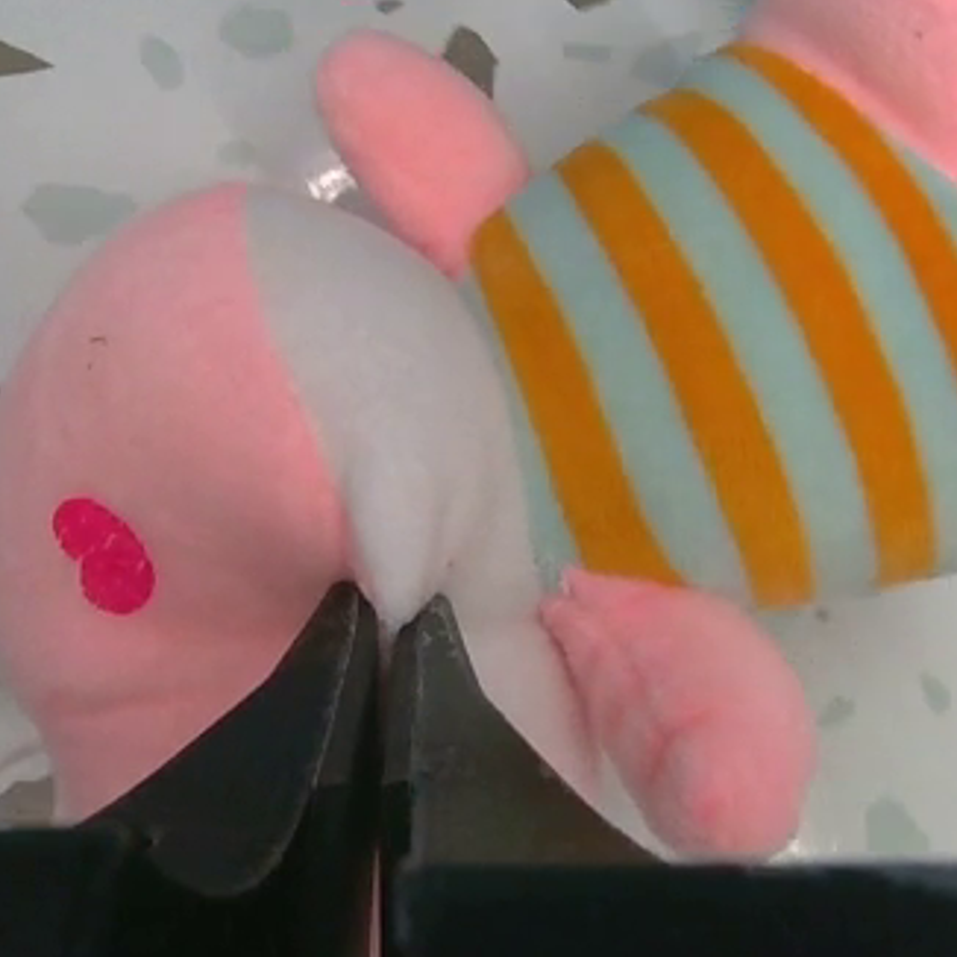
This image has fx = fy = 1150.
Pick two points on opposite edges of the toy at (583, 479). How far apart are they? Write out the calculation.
True size: about 13.4 cm
Opposite edges: (332, 51), (790, 831)
Size in pixels = sqrt((790 - 332)^2 + (831 - 51)^2) = 905 px
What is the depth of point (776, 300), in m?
0.154
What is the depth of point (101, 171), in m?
0.225
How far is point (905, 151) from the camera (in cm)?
16.3
